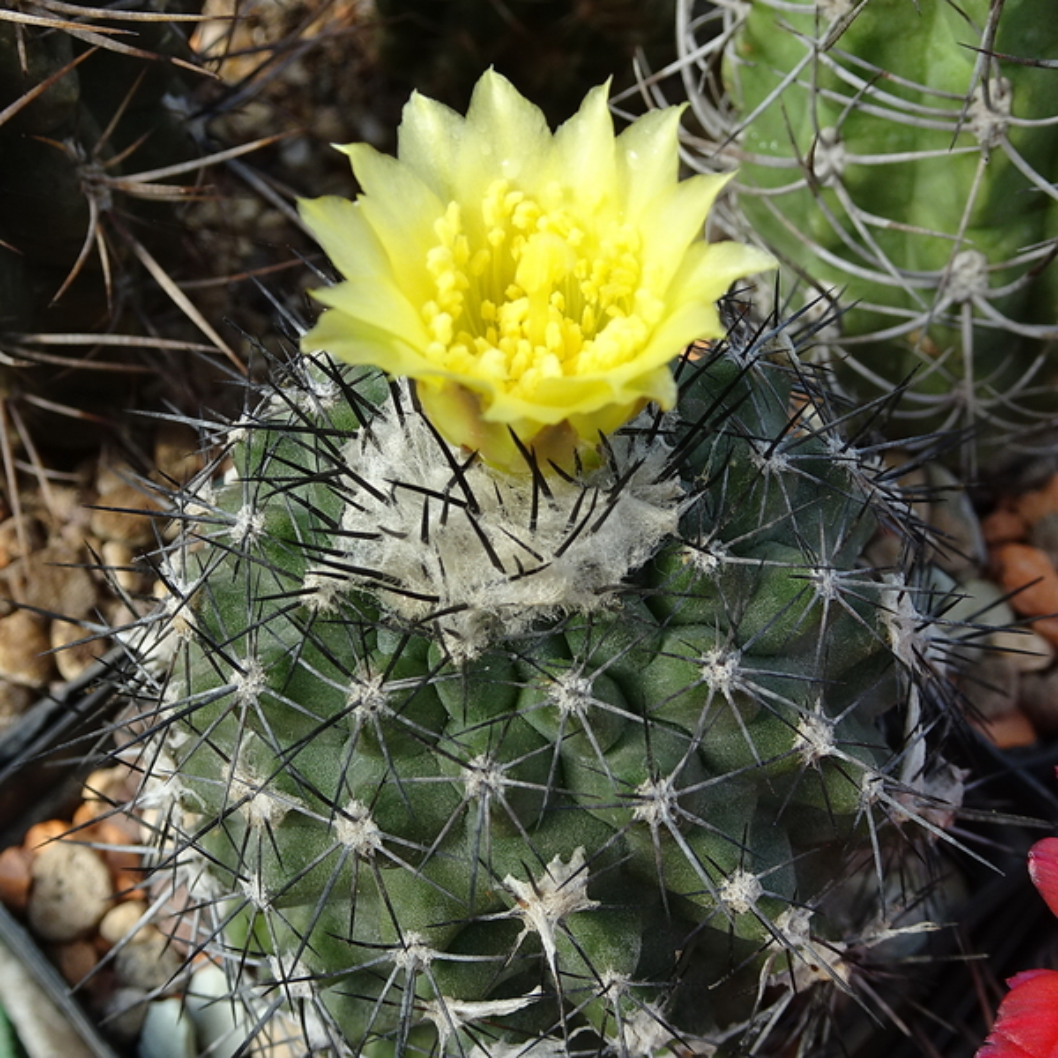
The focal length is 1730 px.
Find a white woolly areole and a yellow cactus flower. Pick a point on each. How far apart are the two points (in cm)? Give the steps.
White woolly areole: at (492, 531), depth ≈ 14.4 cm
Yellow cactus flower: at (524, 268), depth ≈ 13.9 cm
Gap across the image ≈ 2.1 cm
Depth gap = 14.4 - 13.9 = 0.5 cm
Straight-line distance = sqrt(gap across the image^2 + depth gap^2) = sqrt(2.1^2 + 0.5^2) = 2.2 cm
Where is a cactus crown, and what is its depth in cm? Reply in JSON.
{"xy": [542, 711], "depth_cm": 14.5}
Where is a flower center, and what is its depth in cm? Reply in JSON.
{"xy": [535, 291], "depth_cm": 13.8}
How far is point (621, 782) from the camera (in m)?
0.146
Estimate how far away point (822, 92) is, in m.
0.193
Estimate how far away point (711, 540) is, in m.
0.149
